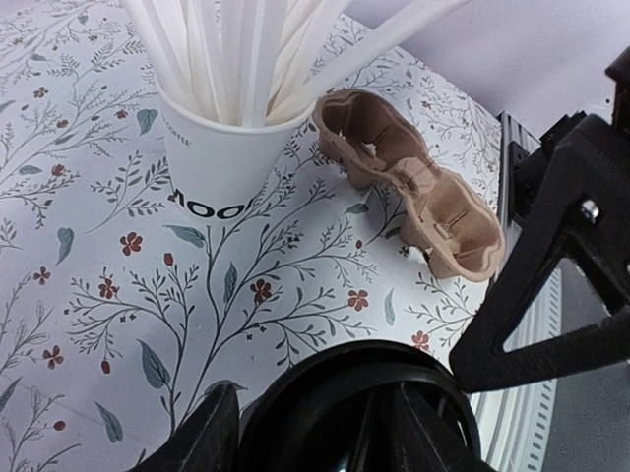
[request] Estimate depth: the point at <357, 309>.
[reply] ~24.4cm.
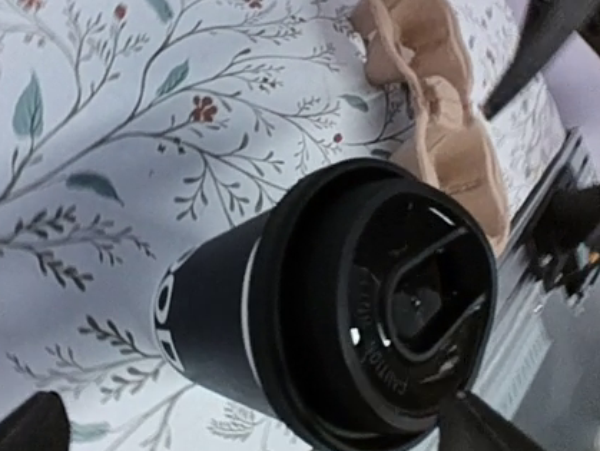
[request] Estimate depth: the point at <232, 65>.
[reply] ~25.5cm.
